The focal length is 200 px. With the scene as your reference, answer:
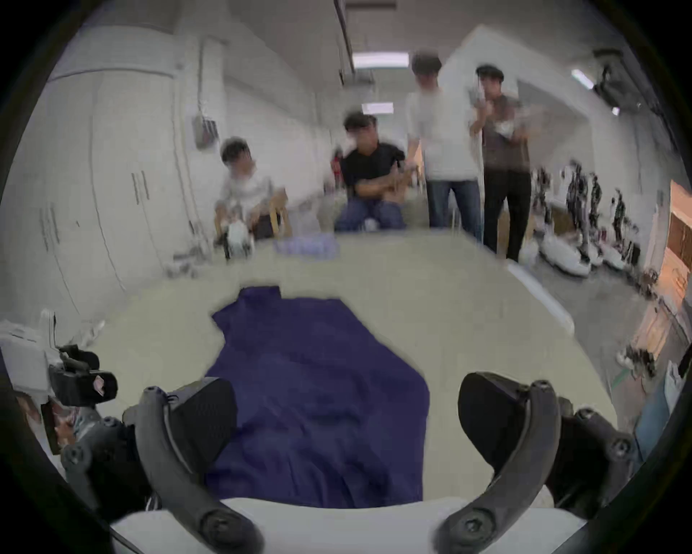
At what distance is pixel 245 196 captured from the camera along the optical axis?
1404 millimetres

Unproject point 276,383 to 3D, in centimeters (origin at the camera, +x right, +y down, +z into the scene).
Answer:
(-13.4, 20.6, 35.0)

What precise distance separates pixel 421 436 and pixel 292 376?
259 mm

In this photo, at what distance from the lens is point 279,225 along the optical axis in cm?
153.4

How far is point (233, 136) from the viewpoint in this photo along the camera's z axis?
312.3cm

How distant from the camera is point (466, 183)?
1183 mm

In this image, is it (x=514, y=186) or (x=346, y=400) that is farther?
(x=514, y=186)

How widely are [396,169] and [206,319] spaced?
4.543ft

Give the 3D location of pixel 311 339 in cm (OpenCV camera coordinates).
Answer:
(-8.1, 14.4, 46.0)

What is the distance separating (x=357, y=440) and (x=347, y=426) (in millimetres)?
30

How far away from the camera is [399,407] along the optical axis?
288 millimetres

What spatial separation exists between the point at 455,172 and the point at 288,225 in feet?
4.43

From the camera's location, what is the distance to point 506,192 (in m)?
1.18

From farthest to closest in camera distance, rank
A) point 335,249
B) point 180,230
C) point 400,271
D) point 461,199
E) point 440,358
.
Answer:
point 180,230 → point 461,199 → point 335,249 → point 400,271 → point 440,358

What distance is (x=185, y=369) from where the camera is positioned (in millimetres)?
386

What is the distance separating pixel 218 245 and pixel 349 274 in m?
1.18

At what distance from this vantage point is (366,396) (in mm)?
318

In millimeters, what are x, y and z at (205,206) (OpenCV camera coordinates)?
(-1620, -824, 1920)

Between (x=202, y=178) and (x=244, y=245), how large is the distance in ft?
5.48

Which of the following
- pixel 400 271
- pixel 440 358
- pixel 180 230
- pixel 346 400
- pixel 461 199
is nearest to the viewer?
pixel 346 400

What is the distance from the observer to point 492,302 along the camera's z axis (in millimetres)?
518

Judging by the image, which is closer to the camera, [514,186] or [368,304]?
[368,304]

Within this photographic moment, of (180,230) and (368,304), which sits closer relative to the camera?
(368,304)
